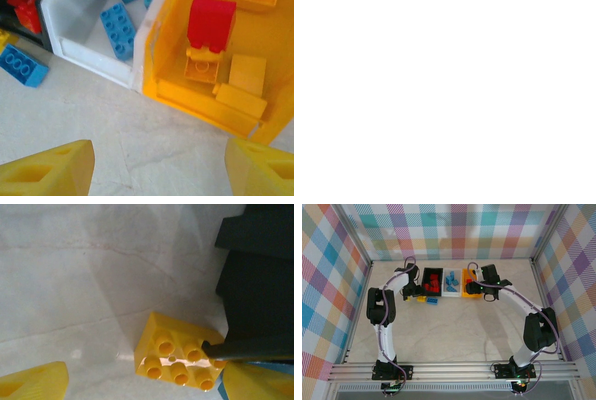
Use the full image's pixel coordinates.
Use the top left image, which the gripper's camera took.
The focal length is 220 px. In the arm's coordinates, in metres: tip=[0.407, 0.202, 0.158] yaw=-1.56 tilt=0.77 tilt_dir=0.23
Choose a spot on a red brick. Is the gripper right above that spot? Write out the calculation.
Red brick: pixel (212, 21)
Going straight down, the gripper lands at: (187, 140)
Offset right in the picture ≈ 0.031 m
Offset up in the picture ≈ 0.088 m
Picture right, in the arm's axes = (cos(yaw), sin(yaw)) = (cos(-1.56), sin(-1.56)) = (0.011, -1.000)
Picture up, in the arm's axes = (-sin(yaw), cos(yaw)) = (1.000, 0.011)
Move = offset right · picture right + offset up · picture up = 0.031 · (0.011, -1.000) + 0.088 · (1.000, 0.011) = (0.088, -0.030) m
Target = tip + move = (0.407, 0.202) + (0.088, -0.030) = (0.495, 0.172) m
Distance to move = √(0.088² + (-0.030)²) = 0.093 m
Lined up (within 0.02 m)? 0.093 ≥ 0.02, so no
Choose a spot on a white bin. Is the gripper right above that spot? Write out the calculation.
White bin: pixel (100, 68)
Going straight down, the gripper lands at: (187, 140)
Offset right in the picture ≈ -0.084 m
Offset up in the picture ≈ 0.075 m
Picture right, in the arm's axes = (cos(yaw), sin(yaw)) = (cos(-1.56), sin(-1.56)) = (0.011, -1.000)
Picture up, in the arm's axes = (-sin(yaw), cos(yaw)) = (1.000, 0.011)
Move = offset right · picture right + offset up · picture up = -0.084 · (0.011, -1.000) + 0.075 · (1.000, 0.011) = (0.074, 0.085) m
Target = tip + move = (0.407, 0.202) + (0.074, 0.085) = (0.481, 0.287) m
Distance to move = √(0.074² + 0.085²) = 0.113 m
Lined up (within 0.02 m)? 0.113 ≥ 0.02, so no
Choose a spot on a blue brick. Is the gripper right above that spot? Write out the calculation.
Blue brick: pixel (21, 65)
Going straight down, the gripper lands at: (187, 140)
Offset right in the picture ≈ -0.204 m
Offset up in the picture ≈ 0.092 m
Picture right, in the arm's axes = (cos(yaw), sin(yaw)) = (cos(-1.56), sin(-1.56)) = (0.011, -1.000)
Picture up, in the arm's axes = (-sin(yaw), cos(yaw)) = (1.000, 0.011)
Move = offset right · picture right + offset up · picture up = -0.204 · (0.011, -1.000) + 0.092 · (1.000, 0.011) = (0.090, 0.205) m
Target = tip + move = (0.407, 0.202) + (0.090, 0.205) = (0.497, 0.407) m
Distance to move = √(0.090² + 0.205²) = 0.224 m
Lined up (within 0.02 m)? 0.224 ≥ 0.02, so no
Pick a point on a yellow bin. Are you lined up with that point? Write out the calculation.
Yellow bin: pixel (179, 93)
Going straight down, the gripper lands at: (187, 140)
Offset right in the picture ≈ -0.001 m
Offset up in the picture ≈ 0.043 m
Picture right, in the arm's axes = (cos(yaw), sin(yaw)) = (cos(-1.56), sin(-1.56)) = (0.011, -1.000)
Picture up, in the arm's axes = (-sin(yaw), cos(yaw)) = (1.000, 0.011)
Move = offset right · picture right + offset up · picture up = -0.001 · (0.011, -1.000) + 0.043 · (1.000, 0.011) = (0.043, 0.001) m
Target = tip + move = (0.407, 0.202) + (0.043, 0.001) = (0.450, 0.203) m
Distance to move = √(0.043² + 0.001²) = 0.043 m
Lined up (within 0.02 m)? 0.043 ≥ 0.02, so no
